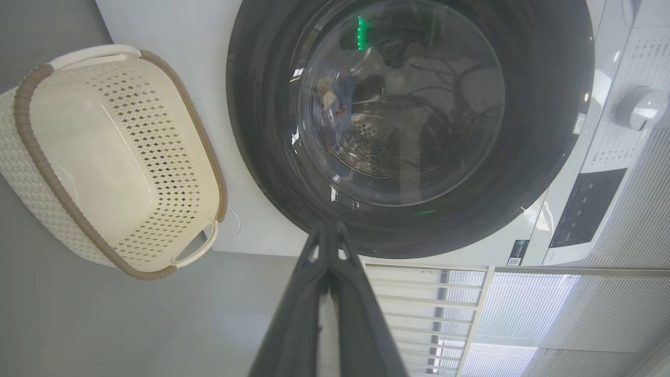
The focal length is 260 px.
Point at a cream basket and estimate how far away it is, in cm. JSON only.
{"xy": [110, 169], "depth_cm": 41.3}
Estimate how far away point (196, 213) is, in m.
0.46
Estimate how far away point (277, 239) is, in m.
0.54
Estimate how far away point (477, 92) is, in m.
0.35
